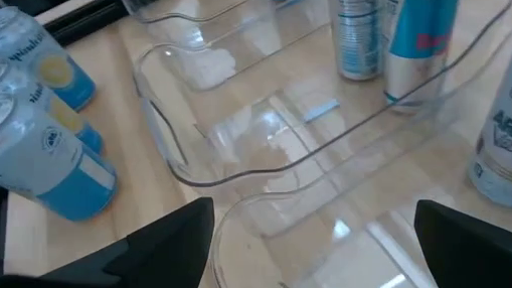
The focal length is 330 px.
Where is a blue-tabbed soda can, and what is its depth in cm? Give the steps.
Pixel: (23, 151)
Edges: (17, 191), (53, 120)
Size in the image = sqrt((53 - 17)^2 + (191 - 120)^2) = 80 px
True size ≈ 6.4 cm
Depth = focal length * true size / size in the image = 330 * 6.4 / 80 = 26.4 cm
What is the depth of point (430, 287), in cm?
21.8
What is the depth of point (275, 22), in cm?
44.9
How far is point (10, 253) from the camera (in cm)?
31.9
